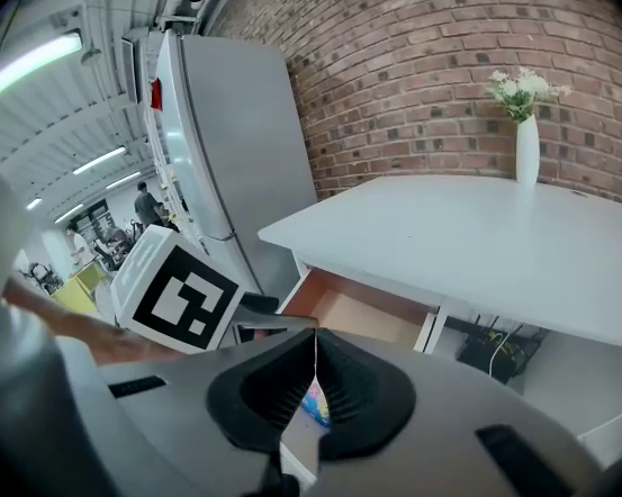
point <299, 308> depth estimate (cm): 41.7
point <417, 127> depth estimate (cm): 46.1
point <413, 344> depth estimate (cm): 27.5
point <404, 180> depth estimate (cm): 50.0
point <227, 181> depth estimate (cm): 55.8
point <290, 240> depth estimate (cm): 27.5
